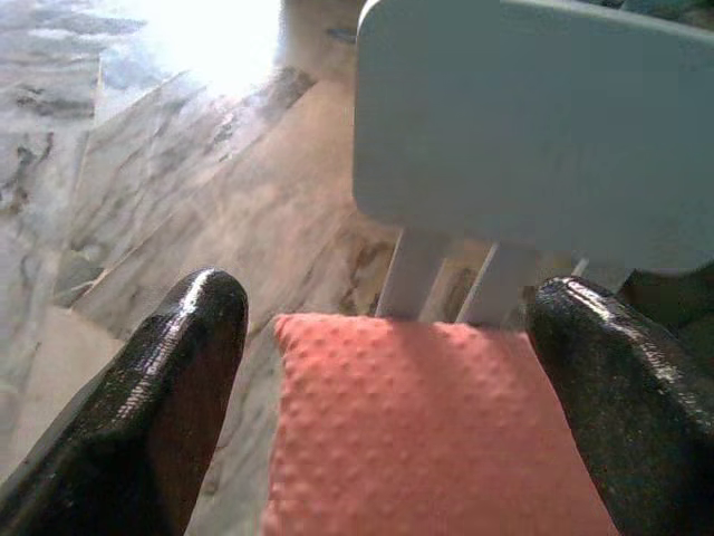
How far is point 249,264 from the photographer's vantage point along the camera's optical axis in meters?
0.887

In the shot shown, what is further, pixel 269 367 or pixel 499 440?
pixel 269 367

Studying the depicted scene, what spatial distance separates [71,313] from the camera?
0.785 meters

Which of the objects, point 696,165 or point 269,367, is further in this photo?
point 269,367

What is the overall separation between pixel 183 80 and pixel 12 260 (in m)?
0.608

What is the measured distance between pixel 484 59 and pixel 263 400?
0.629 m

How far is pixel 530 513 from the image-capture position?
1.190 ft

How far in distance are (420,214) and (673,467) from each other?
1.080ft

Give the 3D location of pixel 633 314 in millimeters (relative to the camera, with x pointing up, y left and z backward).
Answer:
(-9, -47, -77)

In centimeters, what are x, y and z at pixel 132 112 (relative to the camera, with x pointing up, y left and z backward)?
(36.2, 54.8, -107.2)

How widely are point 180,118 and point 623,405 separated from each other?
118.1 centimetres

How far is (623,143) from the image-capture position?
1.072 feet

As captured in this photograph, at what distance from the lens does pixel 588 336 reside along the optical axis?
7.9 centimetres

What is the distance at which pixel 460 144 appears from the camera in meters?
0.335

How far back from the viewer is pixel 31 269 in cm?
81.8

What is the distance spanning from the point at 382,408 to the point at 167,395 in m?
0.355

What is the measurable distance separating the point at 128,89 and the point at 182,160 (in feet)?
0.939

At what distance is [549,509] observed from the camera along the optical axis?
0.365 metres

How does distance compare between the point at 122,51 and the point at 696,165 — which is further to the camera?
the point at 122,51

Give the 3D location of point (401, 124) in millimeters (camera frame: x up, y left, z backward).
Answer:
(100, -29, -325)

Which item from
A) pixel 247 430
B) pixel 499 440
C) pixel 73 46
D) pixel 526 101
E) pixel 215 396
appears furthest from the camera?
pixel 73 46

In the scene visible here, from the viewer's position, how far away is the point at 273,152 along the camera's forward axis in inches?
41.95

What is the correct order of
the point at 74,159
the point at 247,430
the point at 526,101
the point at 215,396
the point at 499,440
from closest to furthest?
the point at 215,396, the point at 526,101, the point at 499,440, the point at 247,430, the point at 74,159
